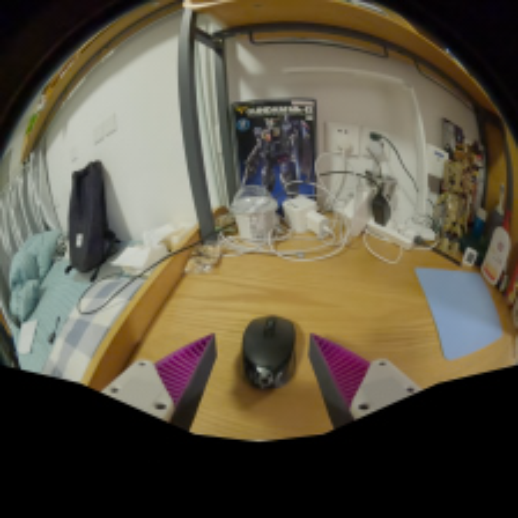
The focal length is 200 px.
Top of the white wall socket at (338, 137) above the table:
23.9 centimetres
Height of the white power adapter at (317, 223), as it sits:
4.7 centimetres
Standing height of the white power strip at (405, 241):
3.6 centimetres
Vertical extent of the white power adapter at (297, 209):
6.4 centimetres
